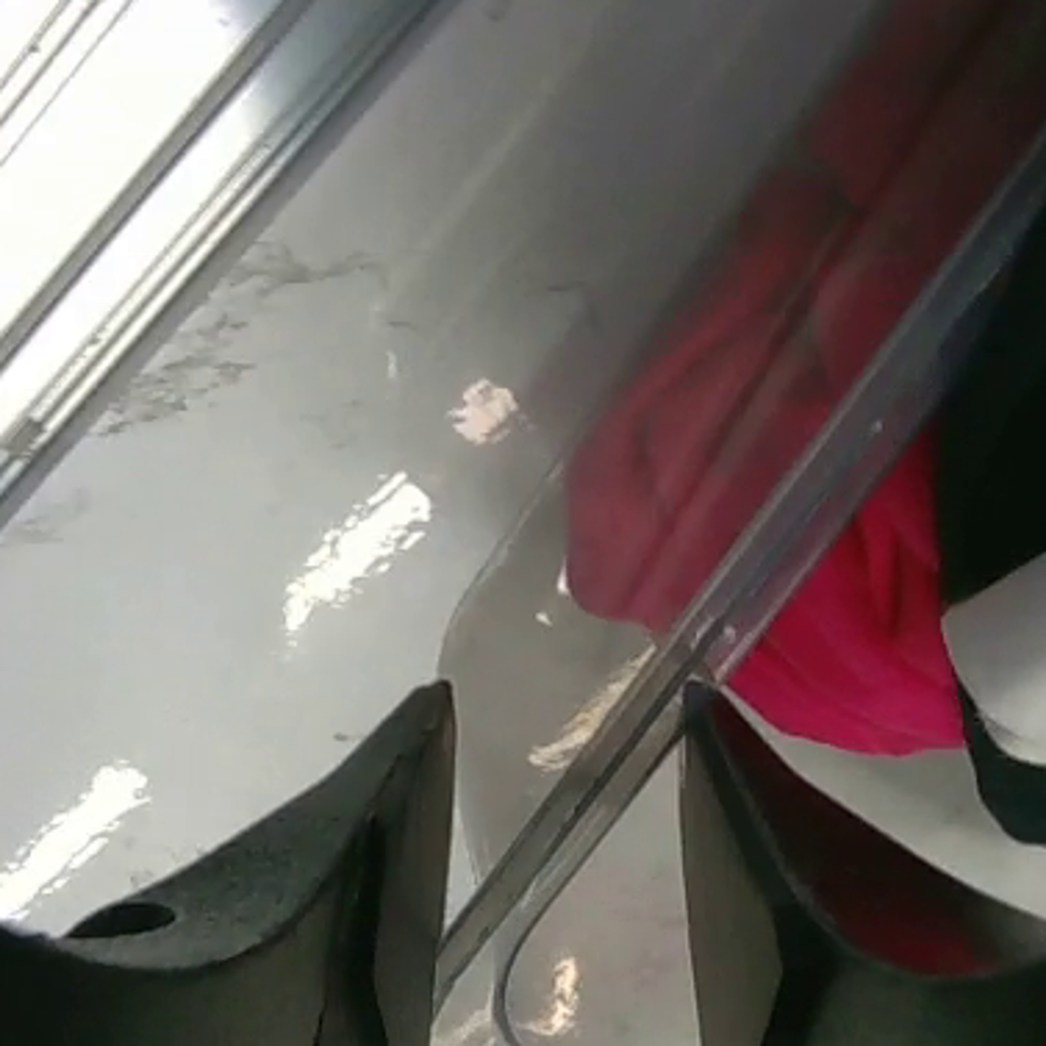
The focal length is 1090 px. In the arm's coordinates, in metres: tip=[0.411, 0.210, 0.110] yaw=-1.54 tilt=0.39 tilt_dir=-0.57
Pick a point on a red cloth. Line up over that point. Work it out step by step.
Red cloth: at (930, 120)
Where the gripper would land: (466, 425)
Offset right in the picture ≈ 0.093 m
Offset up in the picture ≈ 0.058 m
Picture right, in the arm's axes = (cos(yaw), sin(yaw)) = (cos(-1.54), sin(-1.54)) = (0.031, -1.000)
Picture up, in the arm's axes = (-sin(yaw), cos(yaw)) = (1.000, 0.031)
Move = offset right × picture right + offset up × picture up = 0.093 × (0.031, -1.000) + 0.058 × (1.000, 0.031) = (0.061, -0.091) m
Target = tip + move = (0.411, 0.210) + (0.061, -0.091) = (0.472, 0.119) m
Distance to move = √(0.061² + (-0.091)²) = 0.110 m
Lined up before moving (within 0.02 m)? 0.110 ≥ 0.02, so no
